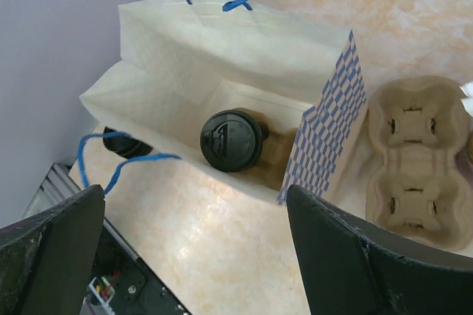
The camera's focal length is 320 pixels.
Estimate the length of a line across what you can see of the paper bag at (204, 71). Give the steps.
Actual size ≈ 32.3 cm
Edge pixels: (120, 35), (357, 136)
Apparent size = √((357 − 120)² + (136 − 35)²) = 258 px
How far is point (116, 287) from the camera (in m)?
0.632
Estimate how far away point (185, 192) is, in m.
0.612
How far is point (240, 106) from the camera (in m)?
0.588
